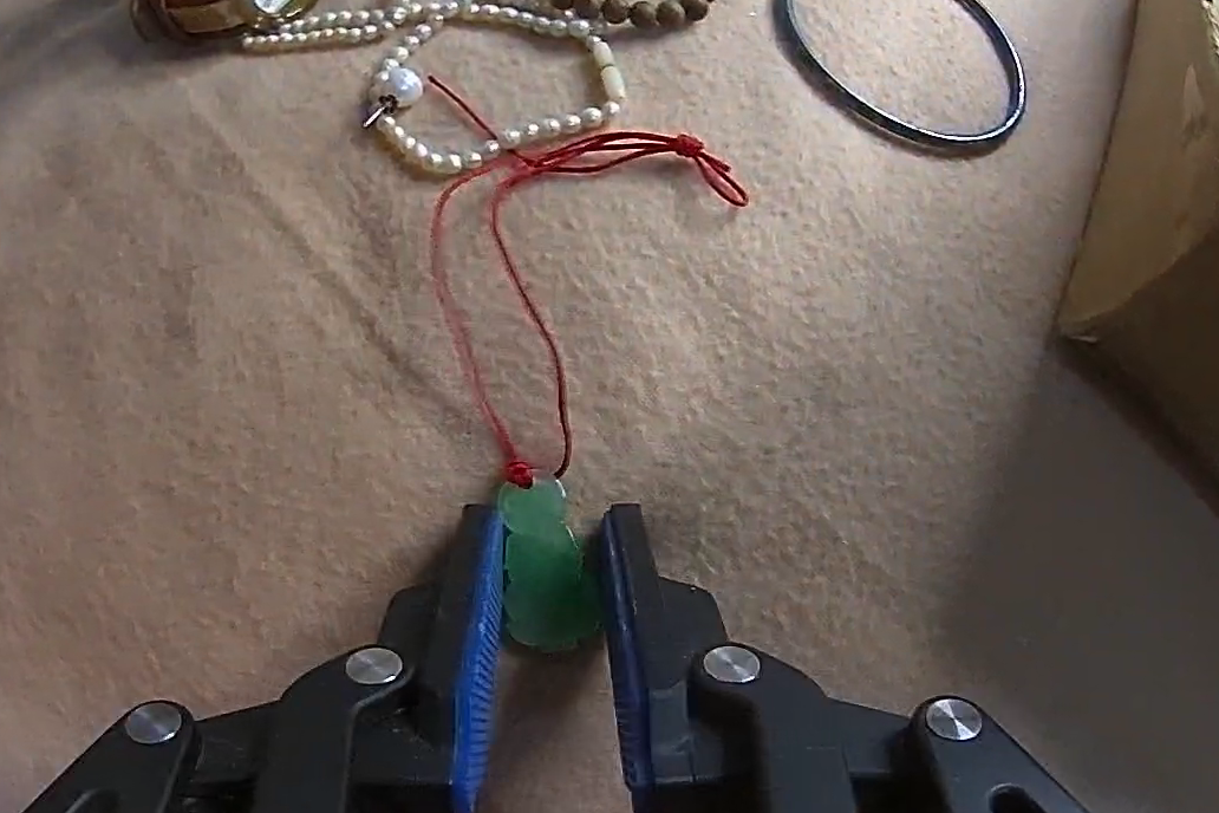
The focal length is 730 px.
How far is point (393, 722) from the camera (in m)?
0.07
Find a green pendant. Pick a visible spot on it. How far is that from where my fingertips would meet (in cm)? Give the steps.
Where the fingertips would meet: at (557, 540), depth ≈ 12.9 cm
Green pendant: at (549, 585), depth ≈ 11.7 cm
Forward = object depth - fingertip depth = 11.7 - 12.9 = -1.2 cm
Right of the fingertips ≈ -0.1 cm
Down from the fingertips ≈ 0.5 cm
Straight-line distance = √(forward² + right² + down²) = √((-1.2)² + (-0.1)² + 0.5²) = 1.3 cm
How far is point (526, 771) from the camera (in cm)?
10.8
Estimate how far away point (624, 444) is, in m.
0.13
